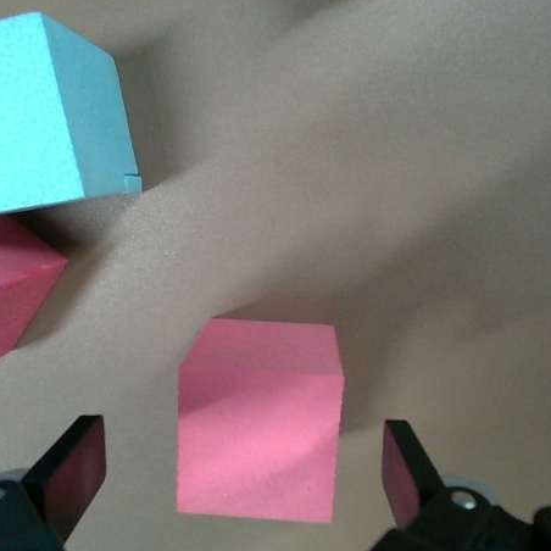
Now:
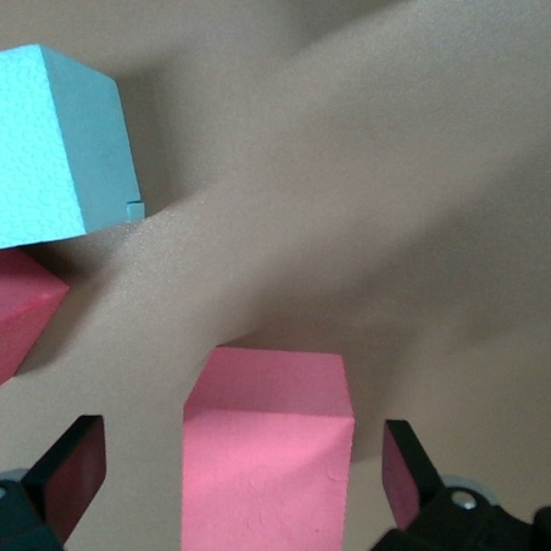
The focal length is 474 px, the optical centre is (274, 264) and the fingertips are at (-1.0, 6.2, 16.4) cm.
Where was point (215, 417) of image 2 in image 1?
[209, 378]
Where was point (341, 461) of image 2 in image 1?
[332, 419]
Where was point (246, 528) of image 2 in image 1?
[240, 486]
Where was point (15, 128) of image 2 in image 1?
[17, 94]
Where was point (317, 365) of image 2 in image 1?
[310, 334]
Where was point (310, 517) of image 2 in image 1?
[302, 475]
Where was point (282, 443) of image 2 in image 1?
[275, 403]
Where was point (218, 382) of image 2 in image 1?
[213, 348]
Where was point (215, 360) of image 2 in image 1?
[210, 329]
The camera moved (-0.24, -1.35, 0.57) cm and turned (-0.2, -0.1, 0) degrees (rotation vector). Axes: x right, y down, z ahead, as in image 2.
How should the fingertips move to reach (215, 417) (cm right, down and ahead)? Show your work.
Match in image 1: (209, 378)
Lens distortion: small
Corrected for the turn = (209, 378) rotated by (0.2, 0.1, 0) degrees = (210, 376)
Parallax in y = 376 - 417 = -41 px
Pixels from centre = 376 - 264 = 112 px
Depth = (focal length * move down - pixels from centre * move ahead) / parallax = (474 * (-1.35) - 112 * 0.57) / (-41) = (-639.9 - 63.84) / (-41) = -703.74 / (-41) = 17.2 cm
Right of the camera = (x - centre x) * depth / focal length = (215 - 274) * 17.2 / 474 = -2.1 cm
Down from the camera = (y - centre y) * depth / focal length = (417 - 264) * 17.2 / 474 = 5.6 cm
From the fingertips = (right, down, depth) - fingertips = (-2.1, 5.6, 17.2) - (-1.0, 6.2, 16.4) = (-1.1, -0.6, 0.8) cm
Would closing now pinch that exact spot? maybe
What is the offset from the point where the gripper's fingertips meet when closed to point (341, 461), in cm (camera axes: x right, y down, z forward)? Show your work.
Match in image 1: (332, 419)
Lens distortion: small
Corrected for the turn = (332, 419) rotated by (0.2, 0.1, 0) degrees = (333, 417)
Parallax in y = 417 - 461 = -44 px
Pixels from centre = 417 - 264 = 153 px
Depth = (focal length * move down - pixels from centre * move ahead) / parallax = (474 * (-1.35) - 153 * 0.57) / (-44) = (-639.9 - 87.21) / (-44) = -727.11 / (-44) = 16.5 cm
Right of the camera = (x - centre x) * depth / focal length = (341 - 274) * 16.5 / 474 = 2.3 cm
Down from the camera = (y - centre y) * depth / focal length = (461 - 264) * 16.5 / 474 = 6.9 cm
From the fingertips = (right, down, depth) - fingertips = (2.3, 6.9, 16.5) - (-1.0, 6.2, 16.4) = (3.3, 0.7, 0.1) cm
Would closing now pinch that exact spot? maybe
